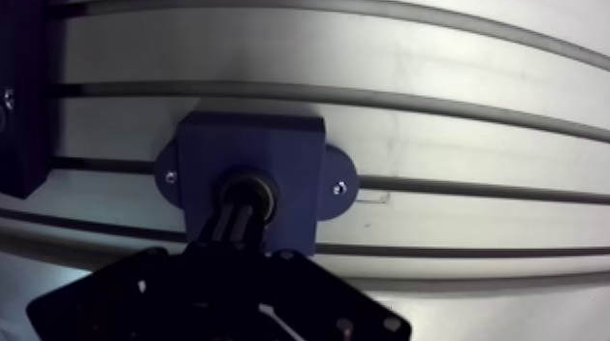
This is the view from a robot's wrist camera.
Operator: Can you see whether pixel (x=542, y=238) or pixel (x=316, y=31) is farther from the camera?
Robot: Pixel (x=542, y=238).
Operator: What is the Euclidean distance between pixel (x=316, y=31) and pixel (x=158, y=151)?
Robot: 0.115 meters.
Operator: Estimate the distance between the camera and pixel (x=482, y=134).
Robot: 0.203 meters.
Operator: How much distance separates the camera from pixel (x=158, y=151)?
Robot: 0.211 meters.
Operator: Depth-wise, how much farther is pixel (x=63, y=186) than pixel (x=309, y=65)?
Robot: 0.033 meters.
Operator: So how far away from us is pixel (x=421, y=284) in this picture?
Robot: 0.248 meters.
